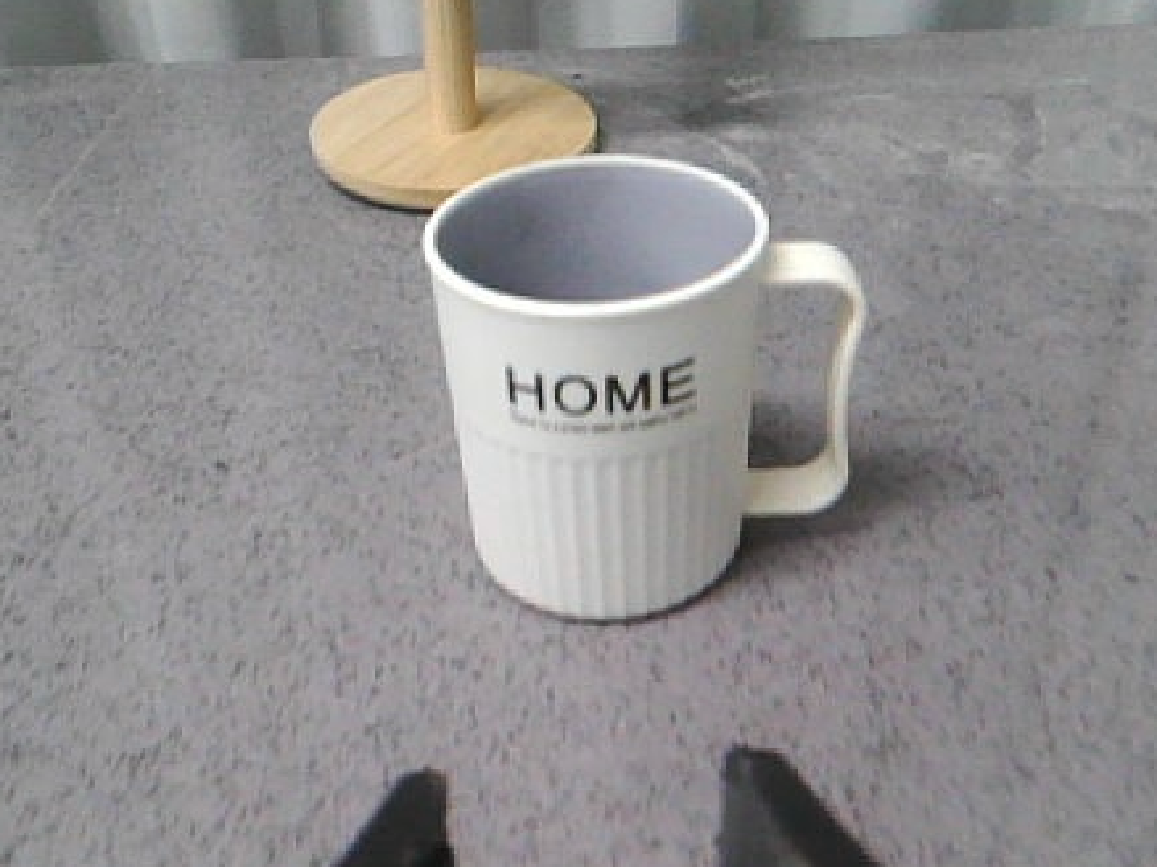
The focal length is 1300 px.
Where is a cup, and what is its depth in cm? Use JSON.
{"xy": [598, 284], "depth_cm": 36.1}
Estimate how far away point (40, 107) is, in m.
0.64
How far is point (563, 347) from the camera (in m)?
0.29
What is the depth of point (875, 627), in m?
0.34
